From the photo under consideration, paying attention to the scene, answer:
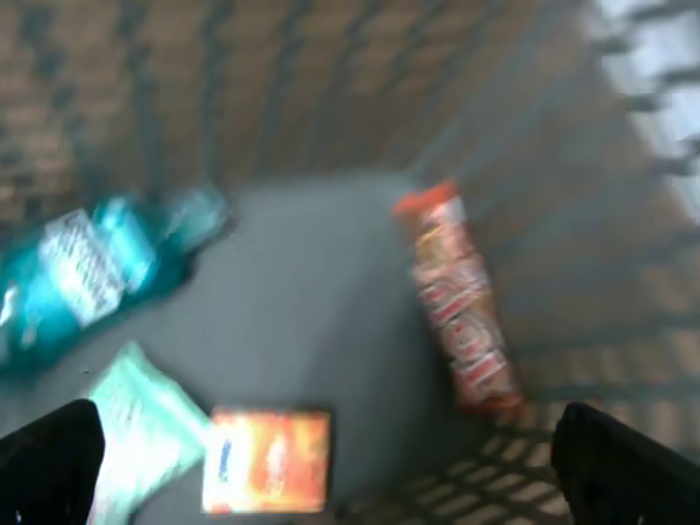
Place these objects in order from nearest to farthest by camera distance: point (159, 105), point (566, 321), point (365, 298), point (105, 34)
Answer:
point (105, 34)
point (159, 105)
point (566, 321)
point (365, 298)

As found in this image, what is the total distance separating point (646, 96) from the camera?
226 mm

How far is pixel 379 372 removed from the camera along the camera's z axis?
1.127 ft

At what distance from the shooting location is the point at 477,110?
0.310 meters

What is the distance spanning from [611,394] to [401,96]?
213 mm

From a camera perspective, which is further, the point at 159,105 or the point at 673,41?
the point at 159,105

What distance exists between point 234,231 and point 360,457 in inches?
7.15

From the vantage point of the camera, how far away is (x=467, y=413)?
34.7 cm

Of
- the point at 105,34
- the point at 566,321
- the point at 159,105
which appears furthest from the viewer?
the point at 566,321

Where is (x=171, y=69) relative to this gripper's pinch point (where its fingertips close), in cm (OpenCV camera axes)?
(-7.9, -12.5, 12.4)

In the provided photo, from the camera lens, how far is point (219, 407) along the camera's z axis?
305 mm

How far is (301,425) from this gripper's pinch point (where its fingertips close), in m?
0.214

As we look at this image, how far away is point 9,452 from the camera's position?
68 millimetres

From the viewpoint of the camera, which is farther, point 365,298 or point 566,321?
point 365,298

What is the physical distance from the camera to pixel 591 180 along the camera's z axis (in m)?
0.261

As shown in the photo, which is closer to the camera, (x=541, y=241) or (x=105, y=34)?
(x=105, y=34)

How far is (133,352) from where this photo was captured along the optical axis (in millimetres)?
300

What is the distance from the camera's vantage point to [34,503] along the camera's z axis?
0.248 feet

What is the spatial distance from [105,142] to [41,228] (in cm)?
9.5

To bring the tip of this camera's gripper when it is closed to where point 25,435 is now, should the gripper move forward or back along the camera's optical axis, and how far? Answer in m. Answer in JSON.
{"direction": "back", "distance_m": 0.021}

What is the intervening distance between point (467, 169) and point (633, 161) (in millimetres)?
117

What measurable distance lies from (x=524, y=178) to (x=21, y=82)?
27.3 cm

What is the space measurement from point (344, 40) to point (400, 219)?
0.558 ft

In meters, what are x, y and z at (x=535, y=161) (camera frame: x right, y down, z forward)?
(0.111, -0.061, 0.290)

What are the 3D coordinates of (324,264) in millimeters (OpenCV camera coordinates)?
(-20, 2, 358)

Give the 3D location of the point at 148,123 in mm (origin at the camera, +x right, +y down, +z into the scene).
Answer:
(-108, -75, 248)

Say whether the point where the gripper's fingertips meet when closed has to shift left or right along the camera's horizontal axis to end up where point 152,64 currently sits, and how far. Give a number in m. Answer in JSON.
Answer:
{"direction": "left", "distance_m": 0.086}
